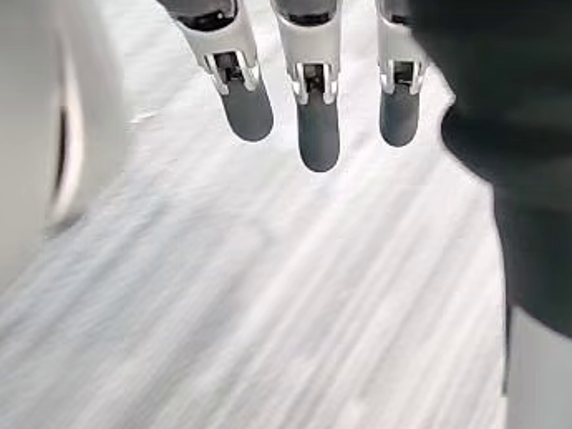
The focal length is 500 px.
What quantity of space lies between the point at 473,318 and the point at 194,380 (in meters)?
0.438

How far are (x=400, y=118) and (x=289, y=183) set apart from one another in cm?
47.6

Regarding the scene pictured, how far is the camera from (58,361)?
51.0cm

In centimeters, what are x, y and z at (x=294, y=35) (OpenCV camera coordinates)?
(0.3, -5.6, 15.9)

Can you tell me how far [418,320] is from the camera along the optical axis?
706 millimetres

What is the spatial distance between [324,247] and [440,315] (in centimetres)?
22.5

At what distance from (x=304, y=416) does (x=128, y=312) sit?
0.248 m

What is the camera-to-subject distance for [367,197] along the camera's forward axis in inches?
26.85

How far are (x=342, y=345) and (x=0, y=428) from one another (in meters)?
0.366

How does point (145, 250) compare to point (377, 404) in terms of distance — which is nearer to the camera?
point (145, 250)

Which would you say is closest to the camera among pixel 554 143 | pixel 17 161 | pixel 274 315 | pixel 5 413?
pixel 554 143

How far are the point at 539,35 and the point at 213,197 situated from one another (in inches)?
21.83

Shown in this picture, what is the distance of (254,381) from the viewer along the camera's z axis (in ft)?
1.941

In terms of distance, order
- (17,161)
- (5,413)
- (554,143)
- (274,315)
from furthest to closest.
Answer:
(274,315) → (5,413) → (17,161) → (554,143)

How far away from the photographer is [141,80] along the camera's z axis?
56.3cm

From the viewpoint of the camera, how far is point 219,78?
6.57 inches

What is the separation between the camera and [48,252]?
0.516 m

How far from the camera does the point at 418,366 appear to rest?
70.0cm

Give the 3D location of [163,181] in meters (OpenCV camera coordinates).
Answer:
(-0.129, -0.035, 0.565)

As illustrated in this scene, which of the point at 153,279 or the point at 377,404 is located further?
the point at 377,404

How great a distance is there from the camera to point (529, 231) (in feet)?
0.168

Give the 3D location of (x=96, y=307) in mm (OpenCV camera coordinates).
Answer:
(-184, 93, 528)
